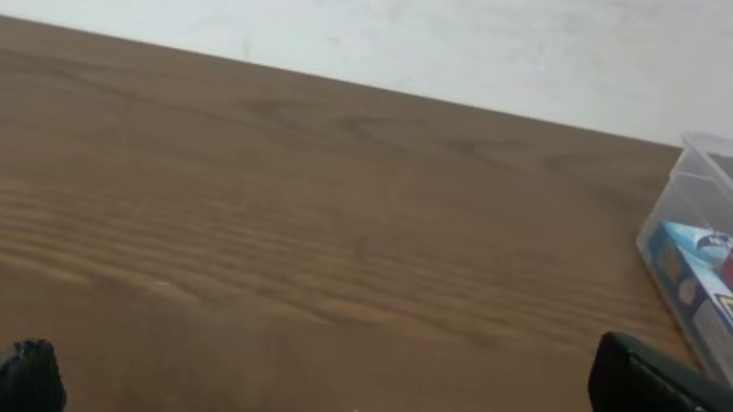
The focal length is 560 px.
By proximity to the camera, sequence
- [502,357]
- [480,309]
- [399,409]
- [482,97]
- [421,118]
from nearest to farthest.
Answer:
[399,409]
[502,357]
[480,309]
[421,118]
[482,97]

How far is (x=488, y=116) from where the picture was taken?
0.630 metres

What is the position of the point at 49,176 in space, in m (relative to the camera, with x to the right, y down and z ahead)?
(-0.220, -0.020, 0.367)

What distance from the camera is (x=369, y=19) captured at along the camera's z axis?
568 millimetres

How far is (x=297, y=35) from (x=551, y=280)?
0.345m

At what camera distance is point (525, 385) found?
0.333 metres

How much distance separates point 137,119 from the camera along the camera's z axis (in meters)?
0.452

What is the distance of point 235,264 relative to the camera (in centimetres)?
34.9

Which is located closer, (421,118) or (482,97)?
(421,118)

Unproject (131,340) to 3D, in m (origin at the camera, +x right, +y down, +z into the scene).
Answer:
(-0.122, 0.070, 0.285)

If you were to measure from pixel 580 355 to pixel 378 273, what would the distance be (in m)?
0.133

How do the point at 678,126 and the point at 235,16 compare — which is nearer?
the point at 235,16

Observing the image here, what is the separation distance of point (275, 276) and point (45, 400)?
0.856 feet

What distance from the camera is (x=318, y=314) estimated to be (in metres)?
0.335

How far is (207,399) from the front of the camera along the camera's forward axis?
0.272 m

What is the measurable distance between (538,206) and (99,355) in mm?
368

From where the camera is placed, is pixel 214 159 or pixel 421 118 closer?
pixel 214 159

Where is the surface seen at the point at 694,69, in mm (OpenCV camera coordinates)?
(350, -147, 624)

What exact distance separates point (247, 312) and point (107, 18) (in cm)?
40.2

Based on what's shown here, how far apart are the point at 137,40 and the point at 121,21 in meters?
0.024

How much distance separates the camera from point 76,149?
0.400m

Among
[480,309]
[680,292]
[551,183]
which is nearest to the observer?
[480,309]

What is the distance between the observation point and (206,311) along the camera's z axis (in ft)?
1.028
